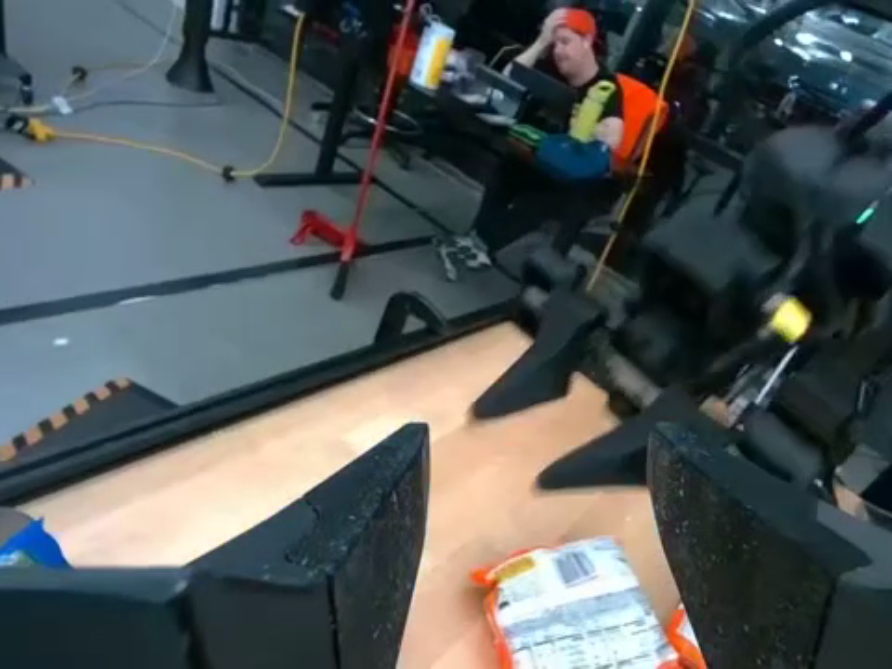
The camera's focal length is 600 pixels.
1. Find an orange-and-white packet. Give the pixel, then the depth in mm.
column 588, row 599, 415 millimeters
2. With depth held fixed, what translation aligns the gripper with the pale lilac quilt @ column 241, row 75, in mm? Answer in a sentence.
I can't tell, because I don't see any pale lilac quilt.
